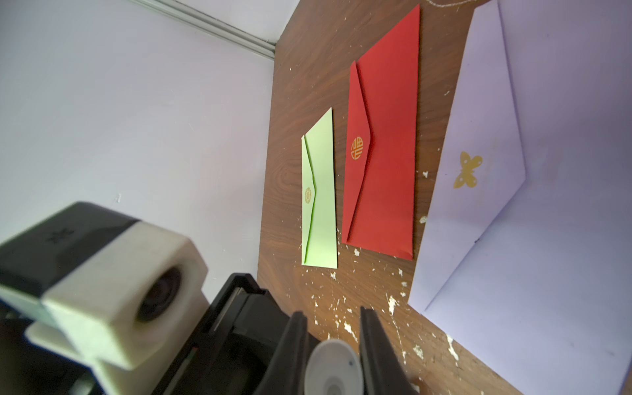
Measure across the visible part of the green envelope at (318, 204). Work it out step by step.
Physical size ≈ 25.0 cm
Edges: (317, 121), (319, 266)
Size in pixels = √((319 - 317)² + (266 - 121)²) = 145 px
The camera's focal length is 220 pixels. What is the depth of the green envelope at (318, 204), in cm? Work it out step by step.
Depth = focal length × physical size / size in pixels = 220 × 25.0 / 145 = 37.9 cm
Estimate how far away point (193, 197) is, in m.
0.642
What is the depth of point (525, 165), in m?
0.141
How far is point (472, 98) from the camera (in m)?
0.173
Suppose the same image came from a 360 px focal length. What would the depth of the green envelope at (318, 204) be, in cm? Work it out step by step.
Depth = focal length × physical size / size in pixels = 360 × 25.0 / 145 = 62.1 cm
